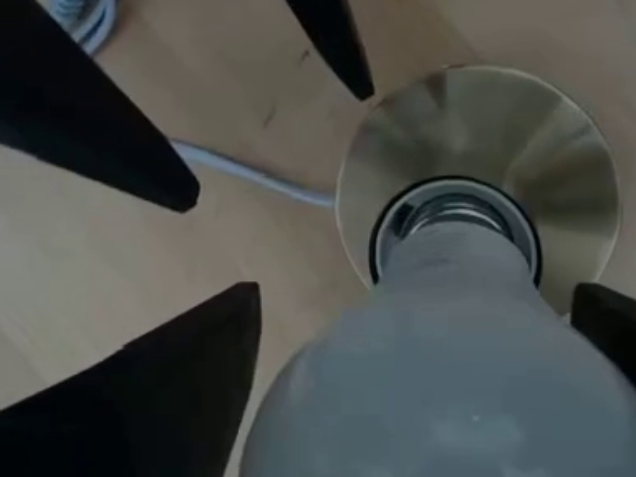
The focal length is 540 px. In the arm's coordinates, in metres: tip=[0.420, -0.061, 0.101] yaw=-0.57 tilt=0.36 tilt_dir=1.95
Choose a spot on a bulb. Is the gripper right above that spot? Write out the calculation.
Bulb: pixel (454, 406)
Where the gripper would land: (421, 307)
Error right in the picture: about 0.014 m
Error up in the picture: about 0.006 m (as if seen from straight overhead; perspective puts the point's pixel below the landing spot)
Picture right, in the arm's axes = (cos(yaw), sin(yaw)) = (cos(-0.57), sin(-0.57)) = (0.842, -0.540)
Picture up, in the arm's axes = (-sin(yaw), cos(yaw)) = (0.540, 0.842)
Move = error right * picture right + error up * picture up = 0.014 * (0.842, -0.540) + 0.006 * (0.540, 0.842) = (0.015, -0.003) m
Target = tip + move = (0.420, -0.061) + (0.015, -0.003) = (0.435, -0.064) m
Distance to move = sqrt(0.015^2 + (-0.003)^2) = 0.015 m
Lined up (within 0.02 m)? 0.015 < 0.02, so yes
